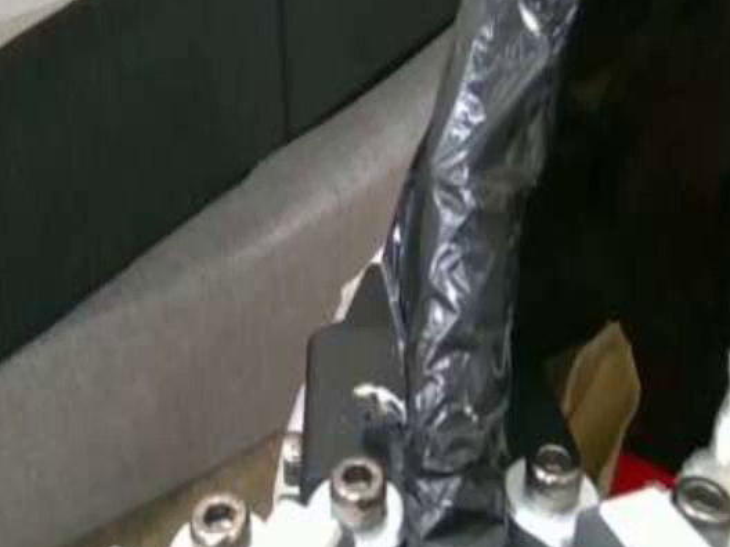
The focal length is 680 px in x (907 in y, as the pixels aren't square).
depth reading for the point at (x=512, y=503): 9.6 cm
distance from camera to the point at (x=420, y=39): 36.5 cm
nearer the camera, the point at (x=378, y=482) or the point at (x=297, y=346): the point at (x=378, y=482)
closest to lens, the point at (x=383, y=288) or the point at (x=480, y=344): the point at (x=480, y=344)
